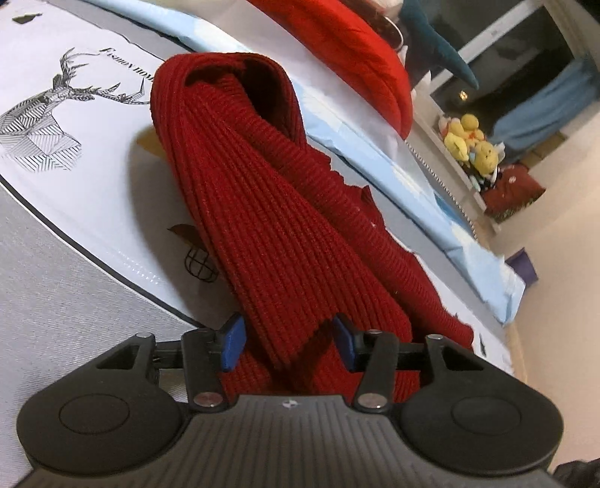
Operator: How much further from the camera does the brighter red garment located at (360,49) appear to be than the dark red ribbed sweater located at (270,210)?
1) 14.3 inches 2) 46.1 inches 3) 25.7 inches 4) 8.0 inches
Robot: 1
Operator: Distance of the white printed cloth located at (94,176) from the lens?
1) 6.2 inches 2) 3.7 inches
Robot: 1
Operator: The point at (111,261) is how far from the camera?
1) 3.1 inches 2) 5.6 inches
Robot: 2
Operator: Need the closer of the point at (505,229) and the point at (73,216) to the camera.
1) the point at (505,229) 2) the point at (73,216)
Robot: 2
Operator: Check if the point at (425,199) is closer to camera than the point at (205,117).
1) Yes 2) No
Robot: 2
Operator: Give the depth of the point at (216,23) relative to the camera.
1) 16.5 inches 2) 4.3 inches 3) 8.5 inches 4) 32.3 inches
Robot: 1
